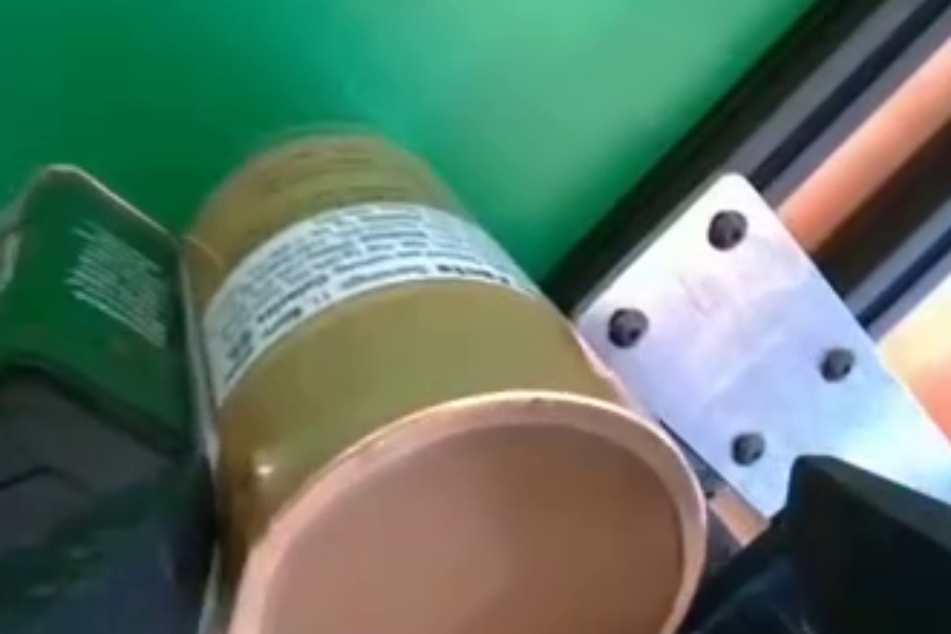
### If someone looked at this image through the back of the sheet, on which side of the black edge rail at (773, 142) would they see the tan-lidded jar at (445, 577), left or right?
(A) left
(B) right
(B)

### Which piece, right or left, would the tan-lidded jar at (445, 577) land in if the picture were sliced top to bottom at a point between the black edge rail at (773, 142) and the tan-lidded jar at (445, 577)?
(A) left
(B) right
(A)

